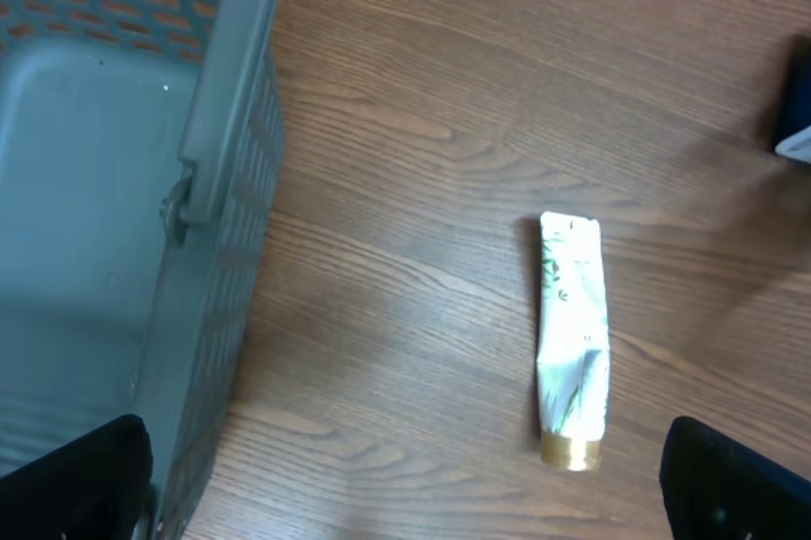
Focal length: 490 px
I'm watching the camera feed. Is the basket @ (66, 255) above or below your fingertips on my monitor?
above

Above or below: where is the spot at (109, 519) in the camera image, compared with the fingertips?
below

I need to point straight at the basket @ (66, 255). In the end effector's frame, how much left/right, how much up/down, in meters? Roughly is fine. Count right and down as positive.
[-0.27, 0.09]

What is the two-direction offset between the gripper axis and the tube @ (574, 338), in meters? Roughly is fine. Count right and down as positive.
[0.15, 0.15]

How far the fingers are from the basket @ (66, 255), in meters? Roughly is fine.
0.41

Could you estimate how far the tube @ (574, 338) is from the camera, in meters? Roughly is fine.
0.40

